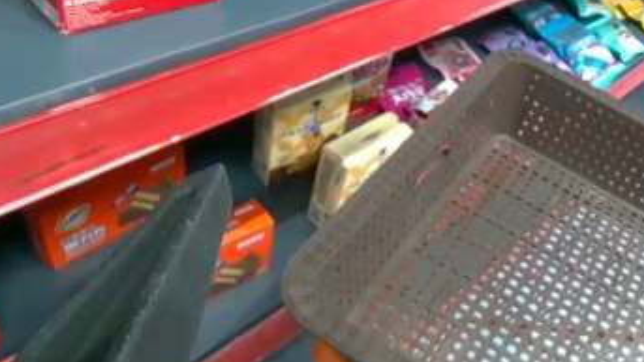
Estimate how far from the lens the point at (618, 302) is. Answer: The picture puts the point at (618, 302) at a depth of 0.457 m.
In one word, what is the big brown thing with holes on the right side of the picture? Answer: Basket
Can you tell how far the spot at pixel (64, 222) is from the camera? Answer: By my estimate, the spot at pixel (64, 222) is 0.710 m from the camera.
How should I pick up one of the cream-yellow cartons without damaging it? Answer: Grip its sides gently, without crushing it
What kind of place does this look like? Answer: A store aisle with shelves
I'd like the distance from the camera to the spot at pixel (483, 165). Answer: Along the camera's viewing axis, the spot at pixel (483, 165) is 0.542 m out.
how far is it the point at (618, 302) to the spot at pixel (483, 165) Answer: The direct distance between the point at (618, 302) and the spot at pixel (483, 165) works out to 0.167 m.
